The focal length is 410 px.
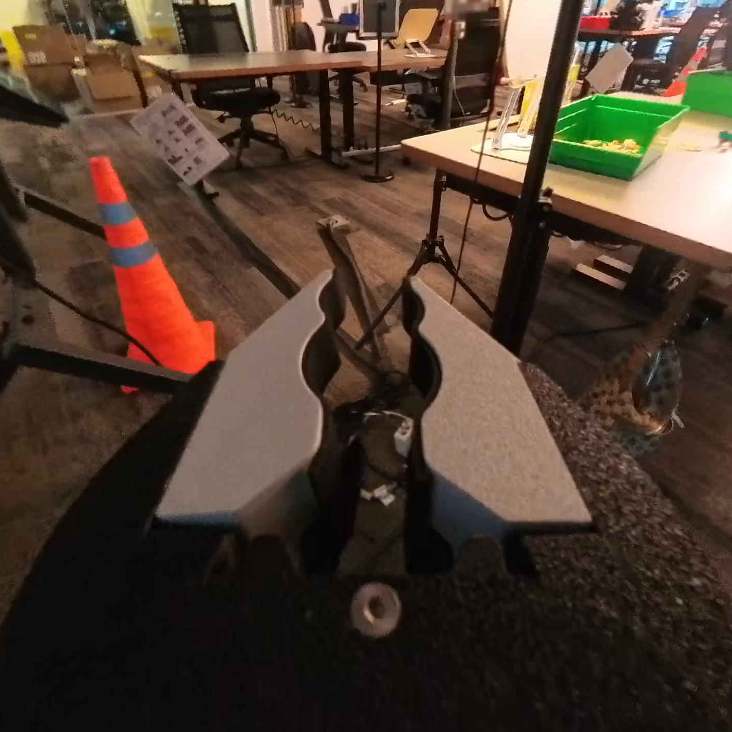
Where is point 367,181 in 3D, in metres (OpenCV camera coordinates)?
(0.012, -1.332, 2.816)

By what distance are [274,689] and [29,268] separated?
130.9 centimetres

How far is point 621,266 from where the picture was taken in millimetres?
1917

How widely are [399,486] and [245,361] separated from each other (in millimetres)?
1114

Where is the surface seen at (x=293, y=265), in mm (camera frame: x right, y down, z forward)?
(-353, -511, 1999)

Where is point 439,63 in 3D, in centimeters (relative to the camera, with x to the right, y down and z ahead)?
(54.3, -223.3, 279.2)

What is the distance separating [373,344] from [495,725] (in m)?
1.52

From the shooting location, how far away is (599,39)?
14.013 feet

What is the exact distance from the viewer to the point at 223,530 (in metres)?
0.07

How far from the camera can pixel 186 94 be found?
14.986 ft

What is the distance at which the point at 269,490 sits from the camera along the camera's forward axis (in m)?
0.07

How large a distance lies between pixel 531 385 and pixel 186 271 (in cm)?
211.1

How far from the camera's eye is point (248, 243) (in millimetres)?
2145

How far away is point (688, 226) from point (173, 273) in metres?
1.94

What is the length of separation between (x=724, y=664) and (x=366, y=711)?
42 millimetres

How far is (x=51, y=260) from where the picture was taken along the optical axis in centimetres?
199.9

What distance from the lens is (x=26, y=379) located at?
1437 mm

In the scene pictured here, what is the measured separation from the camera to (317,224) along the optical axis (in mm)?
2324
